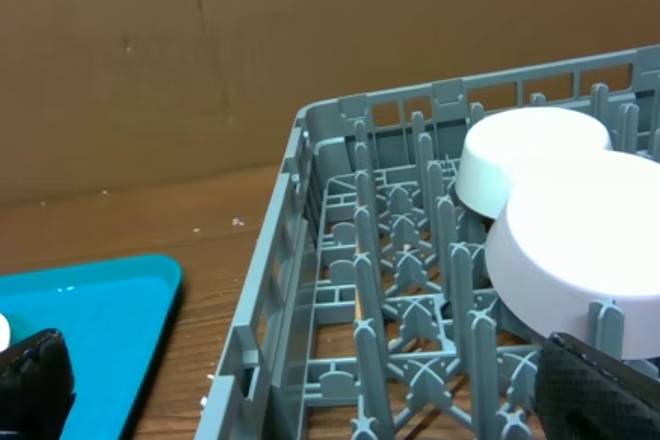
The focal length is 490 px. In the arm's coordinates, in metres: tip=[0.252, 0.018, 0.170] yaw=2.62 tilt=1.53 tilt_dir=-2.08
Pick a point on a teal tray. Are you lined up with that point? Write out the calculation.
Teal tray: pixel (103, 300)
Going straight down, the gripper lands: below the picture
Error right in the picture ~ -0.226 m
Error up in the picture ~ 0.276 m
Picture right, in the arm's axes = (cos(yaw), sin(yaw)) = (cos(2.62), sin(2.62)) = (-0.867, 0.498)
Picture up, in the arm's axes = (-sin(yaw), cos(yaw)) = (-0.498, -0.867)
Move = error right * picture right + error up * picture up = -0.226 * (-0.867, 0.498) + 0.276 * (-0.498, -0.867) = (0.058, -0.352) m
Goal = tip + move = (0.252, 0.018) + (0.058, -0.352) = (0.310, -0.334) m
Length of the move = sqrt(0.058**2 + (-0.352)**2) = 0.357 m
Lined up (within 0.02 m)? 0.357 >= 0.02, so no
